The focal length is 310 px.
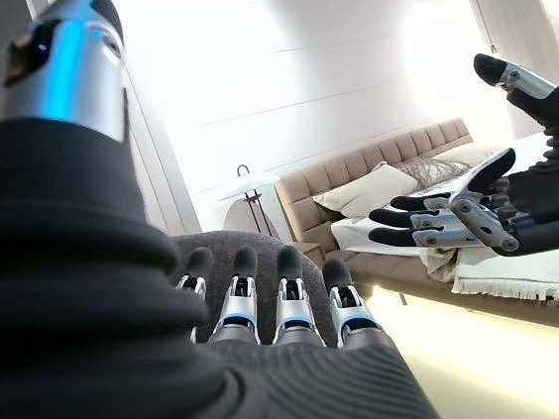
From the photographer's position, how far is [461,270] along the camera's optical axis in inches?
47.80

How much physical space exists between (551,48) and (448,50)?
2.236 ft

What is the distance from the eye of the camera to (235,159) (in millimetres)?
1994

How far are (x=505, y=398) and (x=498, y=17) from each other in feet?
9.396

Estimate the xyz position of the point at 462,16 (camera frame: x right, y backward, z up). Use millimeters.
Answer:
(1585, -2816, 1702)

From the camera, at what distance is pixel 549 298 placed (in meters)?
0.968

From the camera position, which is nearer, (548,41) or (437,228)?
(437,228)

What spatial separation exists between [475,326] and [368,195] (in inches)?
40.07

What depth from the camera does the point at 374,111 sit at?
2.497 m

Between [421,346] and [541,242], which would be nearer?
[541,242]

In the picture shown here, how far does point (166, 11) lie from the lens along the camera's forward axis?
1776 mm

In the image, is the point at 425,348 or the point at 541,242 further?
the point at 425,348

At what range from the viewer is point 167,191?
175.1 cm

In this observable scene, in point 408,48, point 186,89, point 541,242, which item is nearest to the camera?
point 541,242

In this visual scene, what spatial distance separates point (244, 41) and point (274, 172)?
35.40 inches

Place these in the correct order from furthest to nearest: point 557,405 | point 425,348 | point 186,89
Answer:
point 186,89 > point 425,348 > point 557,405

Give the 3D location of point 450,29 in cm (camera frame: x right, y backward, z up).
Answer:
(146.6, -278.5, 157.4)

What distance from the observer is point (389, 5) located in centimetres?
252.3

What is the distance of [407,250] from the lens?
64.30 inches

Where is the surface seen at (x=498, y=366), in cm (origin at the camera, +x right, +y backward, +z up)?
(70.1, -111.7, -50.5)

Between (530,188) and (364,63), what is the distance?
2552mm

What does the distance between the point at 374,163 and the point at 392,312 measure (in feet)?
3.951

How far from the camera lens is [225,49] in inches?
76.69
